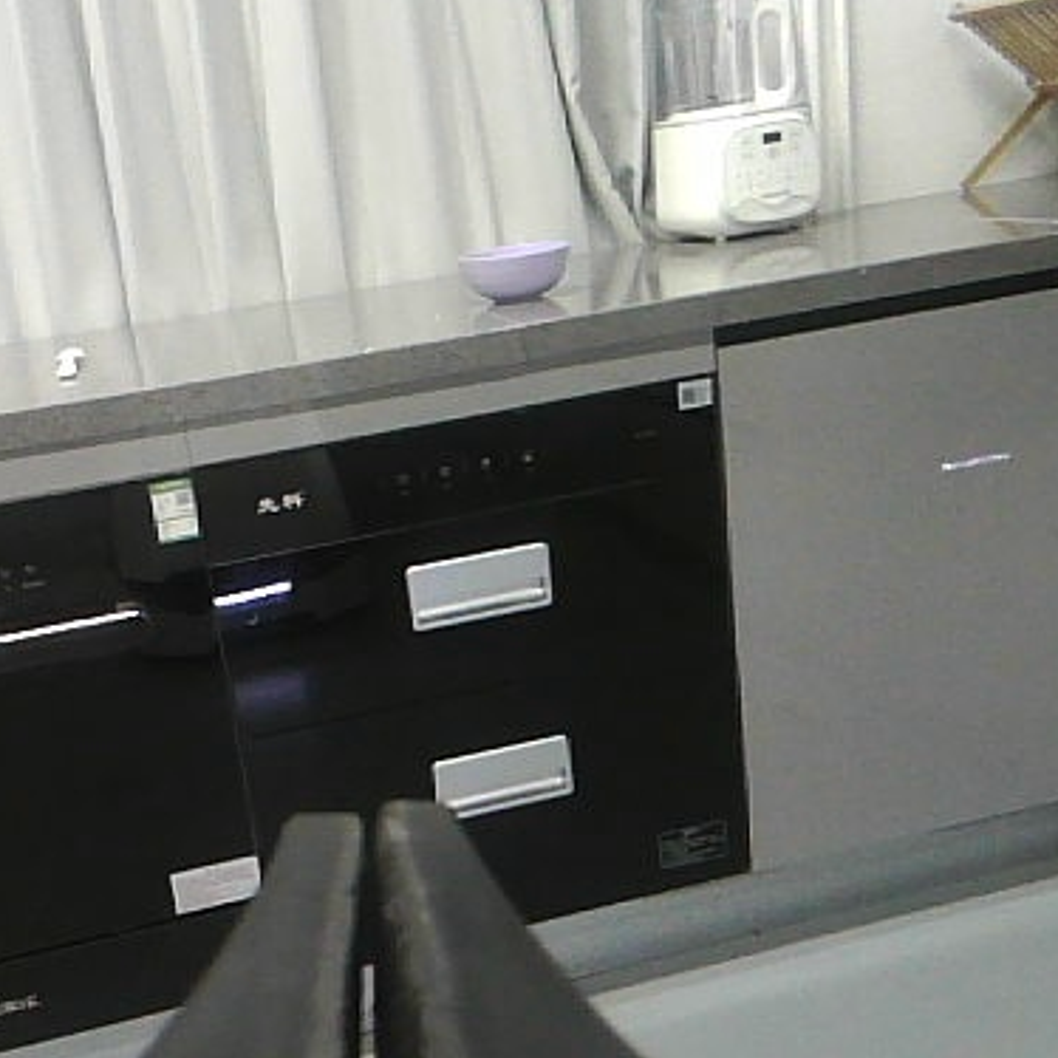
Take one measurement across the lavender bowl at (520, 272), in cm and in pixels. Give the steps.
True size ≈ 11.8 cm
Opposite edges: (466, 280), (567, 267)
Size in the image = √((567 - 466)² + (280 - 267)²) = 102 px
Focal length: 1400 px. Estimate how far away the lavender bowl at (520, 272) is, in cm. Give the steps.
Distance = focal length · true size / size in the image = 1400 · 11.8 / 102 = 162.0 cm
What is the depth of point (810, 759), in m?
1.711
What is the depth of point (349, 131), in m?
2.036
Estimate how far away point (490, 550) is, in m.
1.554
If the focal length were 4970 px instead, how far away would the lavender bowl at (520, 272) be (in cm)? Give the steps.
Distance = focal length · true size / size in the image = 4970 · 11.8 / 102 = 575.0 cm
